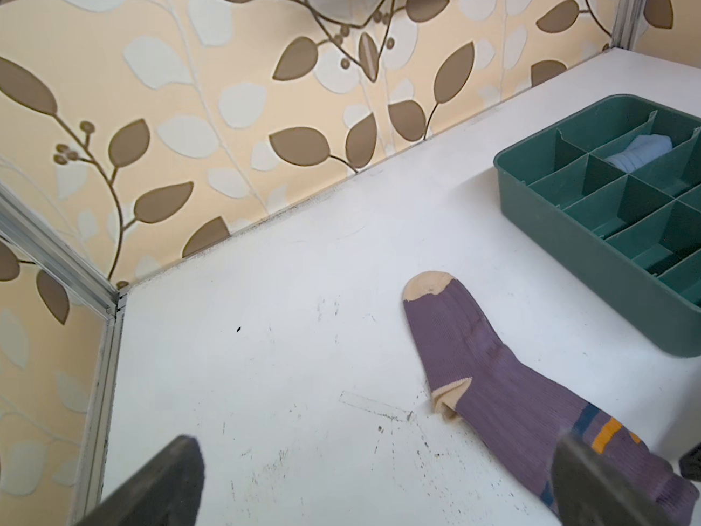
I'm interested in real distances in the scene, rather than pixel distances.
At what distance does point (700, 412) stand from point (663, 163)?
0.933ft

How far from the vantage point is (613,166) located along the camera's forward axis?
0.430 meters

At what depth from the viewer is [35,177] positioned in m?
0.569

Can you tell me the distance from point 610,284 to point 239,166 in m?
0.586

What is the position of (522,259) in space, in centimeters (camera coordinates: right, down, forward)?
(23.1, -0.5, 46.1)

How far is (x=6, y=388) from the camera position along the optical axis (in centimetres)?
47.2

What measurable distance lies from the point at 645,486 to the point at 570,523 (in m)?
0.293

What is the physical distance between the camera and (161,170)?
618 mm

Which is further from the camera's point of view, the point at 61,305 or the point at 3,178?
the point at 61,305

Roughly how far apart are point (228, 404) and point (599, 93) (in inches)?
31.64

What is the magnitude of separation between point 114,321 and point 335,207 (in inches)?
16.79

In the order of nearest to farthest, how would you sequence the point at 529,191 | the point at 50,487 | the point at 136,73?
the point at 529,191
the point at 50,487
the point at 136,73

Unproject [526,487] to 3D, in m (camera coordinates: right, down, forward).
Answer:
(0.153, 0.181, 0.305)

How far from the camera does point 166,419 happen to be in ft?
1.549

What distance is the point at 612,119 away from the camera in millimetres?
497

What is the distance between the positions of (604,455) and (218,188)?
648 mm

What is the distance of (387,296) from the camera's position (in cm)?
48.9

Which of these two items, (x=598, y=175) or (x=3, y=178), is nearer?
(x=598, y=175)

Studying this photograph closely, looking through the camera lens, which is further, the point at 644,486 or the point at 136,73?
the point at 136,73

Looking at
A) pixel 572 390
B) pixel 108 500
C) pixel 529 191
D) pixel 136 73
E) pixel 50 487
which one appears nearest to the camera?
pixel 108 500

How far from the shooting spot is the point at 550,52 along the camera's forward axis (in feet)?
2.394

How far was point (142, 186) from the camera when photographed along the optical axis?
24.52 inches

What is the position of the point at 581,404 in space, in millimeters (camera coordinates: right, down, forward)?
(222, 126, 330)
